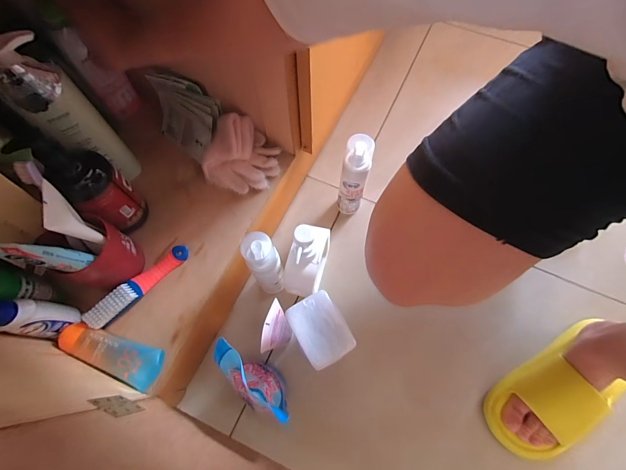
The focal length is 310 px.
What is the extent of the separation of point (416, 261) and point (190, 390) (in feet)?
1.395

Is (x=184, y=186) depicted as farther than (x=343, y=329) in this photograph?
Yes

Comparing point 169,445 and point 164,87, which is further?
point 164,87

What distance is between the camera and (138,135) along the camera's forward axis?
1.790 ft

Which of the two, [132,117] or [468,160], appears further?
[132,117]

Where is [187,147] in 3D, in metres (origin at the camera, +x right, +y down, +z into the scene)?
(-0.222, -0.155, 0.551)

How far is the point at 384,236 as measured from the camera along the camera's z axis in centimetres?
37.4

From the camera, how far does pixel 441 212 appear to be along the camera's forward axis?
0.347m

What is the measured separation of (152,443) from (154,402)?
0.118 m

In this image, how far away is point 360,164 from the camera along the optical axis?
0.492 metres

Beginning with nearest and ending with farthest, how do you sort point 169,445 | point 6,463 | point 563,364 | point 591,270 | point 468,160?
1. point 6,463
2. point 169,445
3. point 468,160
4. point 563,364
5. point 591,270

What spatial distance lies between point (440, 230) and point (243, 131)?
1.099 ft

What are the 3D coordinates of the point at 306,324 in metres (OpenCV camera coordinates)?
(-0.008, 0.105, 0.366)

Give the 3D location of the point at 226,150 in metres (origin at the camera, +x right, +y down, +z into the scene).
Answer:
(-0.140, -0.136, 0.504)

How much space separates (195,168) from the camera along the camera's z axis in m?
0.540

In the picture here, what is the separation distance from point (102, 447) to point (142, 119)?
0.519 m

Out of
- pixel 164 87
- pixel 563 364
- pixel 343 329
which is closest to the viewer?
pixel 343 329

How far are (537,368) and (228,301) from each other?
1.649 ft

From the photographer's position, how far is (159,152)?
54.9cm

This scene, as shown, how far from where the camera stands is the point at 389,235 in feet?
1.213

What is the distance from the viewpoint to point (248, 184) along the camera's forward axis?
508mm

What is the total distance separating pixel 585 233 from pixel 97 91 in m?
0.706

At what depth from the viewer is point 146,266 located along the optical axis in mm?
468
